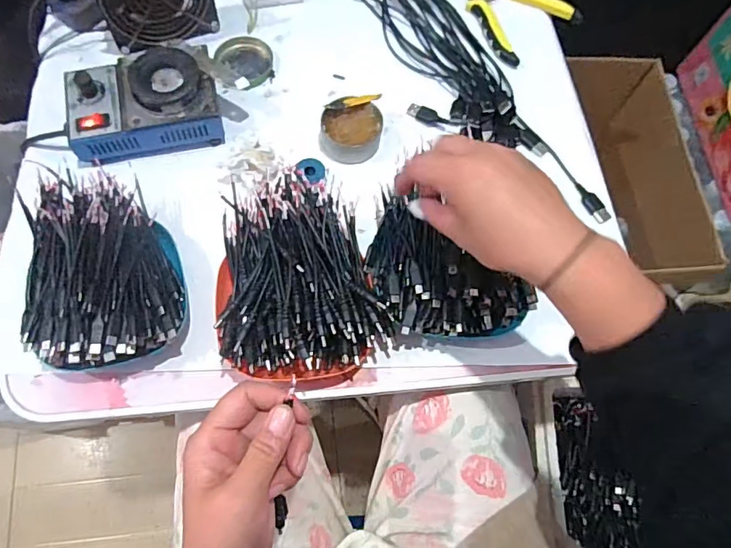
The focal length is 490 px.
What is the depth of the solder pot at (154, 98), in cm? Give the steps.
Edge pixels: (66, 116), (216, 92)
True size ≈ 15.7 cm
Size in the image = √((216 - 66)² + (116 - 92)²) = 152 px
Distance = focal length · true size / size in the image = 490 · 15.7 / 152 = 50.6 cm
